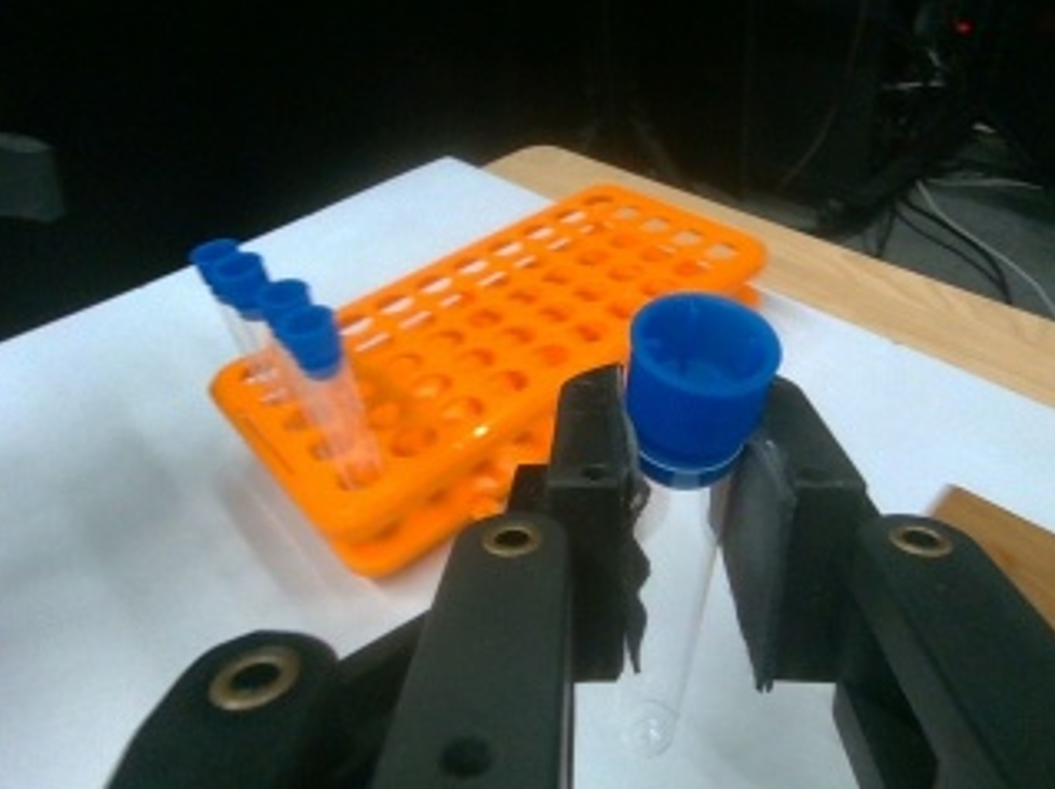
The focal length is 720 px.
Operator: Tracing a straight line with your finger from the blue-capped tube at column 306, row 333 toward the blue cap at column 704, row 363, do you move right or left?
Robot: right
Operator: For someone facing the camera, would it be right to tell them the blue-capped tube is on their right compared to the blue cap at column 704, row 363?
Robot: yes
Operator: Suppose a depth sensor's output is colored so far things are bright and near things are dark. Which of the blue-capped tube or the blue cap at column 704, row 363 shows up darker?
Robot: the blue cap
